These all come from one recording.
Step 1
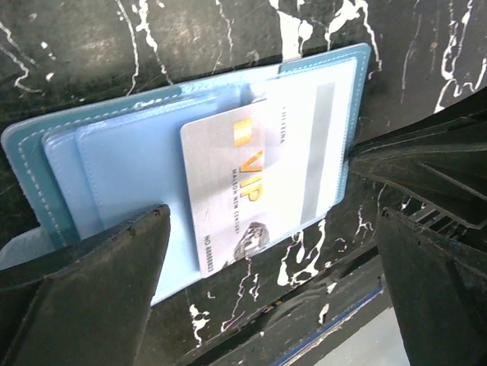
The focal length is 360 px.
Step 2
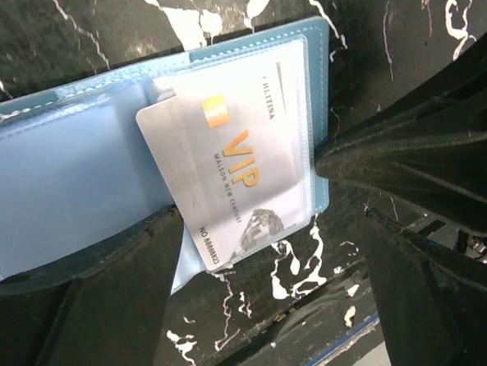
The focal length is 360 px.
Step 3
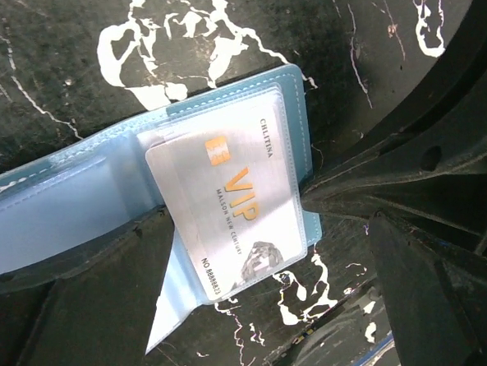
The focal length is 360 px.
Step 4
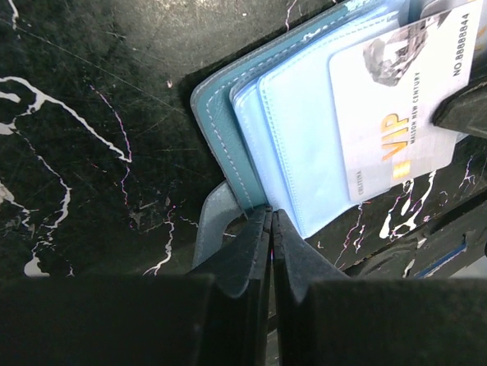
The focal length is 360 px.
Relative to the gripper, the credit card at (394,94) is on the right.
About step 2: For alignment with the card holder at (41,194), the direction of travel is left.
